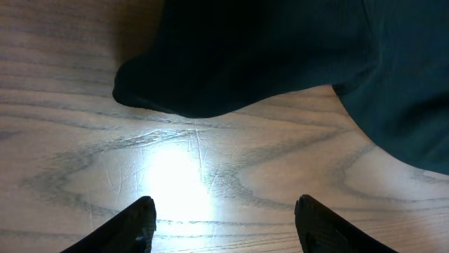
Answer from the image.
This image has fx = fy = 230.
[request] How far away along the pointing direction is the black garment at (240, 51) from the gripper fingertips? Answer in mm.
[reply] 72
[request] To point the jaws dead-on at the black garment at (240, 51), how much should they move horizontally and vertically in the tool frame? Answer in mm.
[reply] right: 10, then up: 53
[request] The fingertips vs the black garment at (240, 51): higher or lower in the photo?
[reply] Lower
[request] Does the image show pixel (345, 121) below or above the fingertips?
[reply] Above
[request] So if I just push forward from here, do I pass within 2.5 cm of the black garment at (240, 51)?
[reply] No
